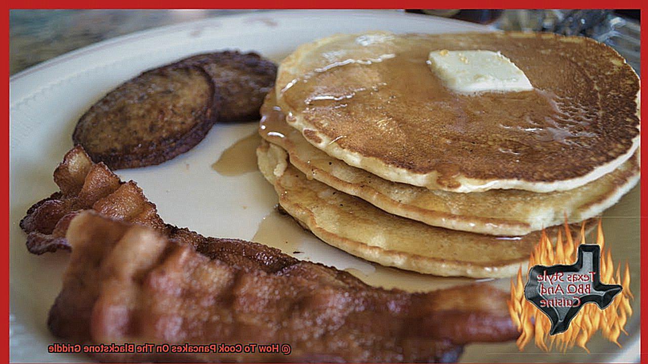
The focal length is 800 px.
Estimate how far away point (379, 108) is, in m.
0.272
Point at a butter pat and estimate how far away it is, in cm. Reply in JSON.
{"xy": [477, 71], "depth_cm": 28.5}
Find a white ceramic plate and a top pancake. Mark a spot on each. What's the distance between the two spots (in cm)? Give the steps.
White ceramic plate: pixel (200, 182), depth ≈ 28.5 cm
Top pancake: pixel (457, 128), depth ≈ 26.1 cm
Gap in the image plane ≈ 9.0 cm
Depth gap = 28.5 − 26.1 = 2.4 cm
Distance = √(gap in the image plane² + depth gap²) = √(9.0² + 2.4²) = 9.3 cm
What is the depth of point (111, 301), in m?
0.206
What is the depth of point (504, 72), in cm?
28.3
